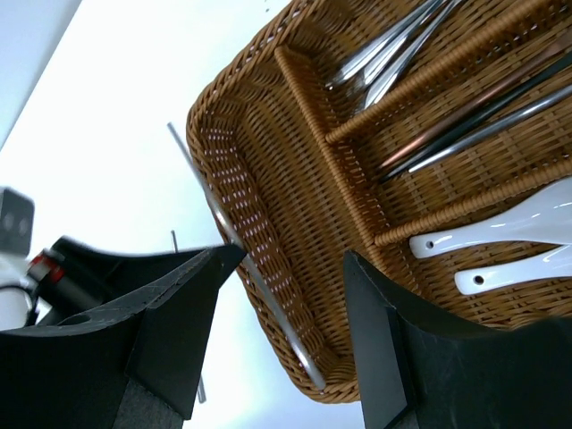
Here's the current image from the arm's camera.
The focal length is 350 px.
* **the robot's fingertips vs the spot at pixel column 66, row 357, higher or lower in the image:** higher
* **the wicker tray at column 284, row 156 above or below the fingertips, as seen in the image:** above
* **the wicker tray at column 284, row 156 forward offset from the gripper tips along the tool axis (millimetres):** 181
